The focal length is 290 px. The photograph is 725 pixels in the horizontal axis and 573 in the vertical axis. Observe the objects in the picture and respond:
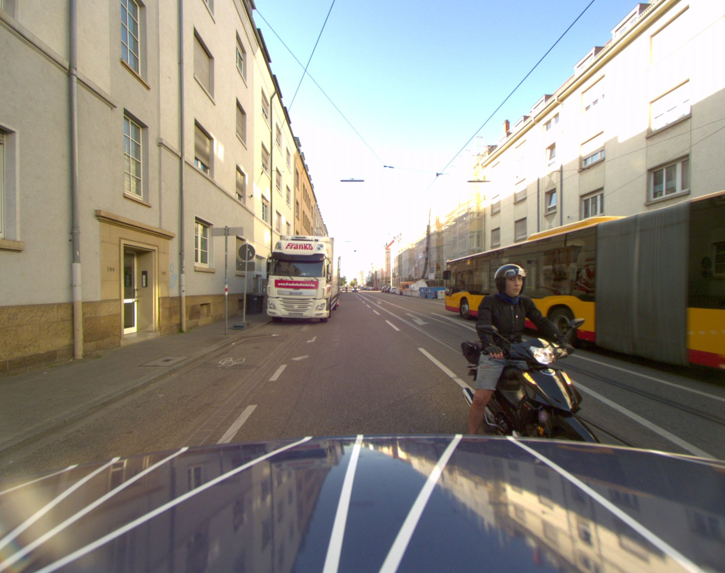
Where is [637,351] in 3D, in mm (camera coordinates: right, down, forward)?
(4929, 1165, 5260)

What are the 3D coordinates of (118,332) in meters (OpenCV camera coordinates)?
(-5.60, 1.05, 6.65)

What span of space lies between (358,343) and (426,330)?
336 centimetres

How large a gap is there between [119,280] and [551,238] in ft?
35.2

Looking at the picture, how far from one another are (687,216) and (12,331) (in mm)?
10642

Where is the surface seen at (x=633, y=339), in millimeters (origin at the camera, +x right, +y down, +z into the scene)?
(4912, 966, 5327)

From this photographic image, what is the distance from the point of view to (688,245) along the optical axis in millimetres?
4528

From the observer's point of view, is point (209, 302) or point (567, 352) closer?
point (567, 352)

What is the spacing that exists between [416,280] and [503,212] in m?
27.7

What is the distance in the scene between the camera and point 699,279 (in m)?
4.36

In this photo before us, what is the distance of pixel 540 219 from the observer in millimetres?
22380

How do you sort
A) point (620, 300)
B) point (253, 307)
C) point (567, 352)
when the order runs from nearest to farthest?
point (567, 352) → point (620, 300) → point (253, 307)

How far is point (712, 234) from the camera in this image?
4.22 metres

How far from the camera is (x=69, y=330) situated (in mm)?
5359

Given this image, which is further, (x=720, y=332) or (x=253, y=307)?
(x=253, y=307)

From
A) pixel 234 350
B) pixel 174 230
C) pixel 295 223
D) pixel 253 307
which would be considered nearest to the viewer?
pixel 234 350

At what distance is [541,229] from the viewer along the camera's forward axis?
22405mm

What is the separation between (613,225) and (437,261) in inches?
1448

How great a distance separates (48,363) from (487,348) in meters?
7.08

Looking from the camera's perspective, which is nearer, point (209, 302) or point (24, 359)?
point (24, 359)

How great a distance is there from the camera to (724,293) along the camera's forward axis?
409 centimetres

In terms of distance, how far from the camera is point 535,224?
2308 centimetres

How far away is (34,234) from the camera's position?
487 cm
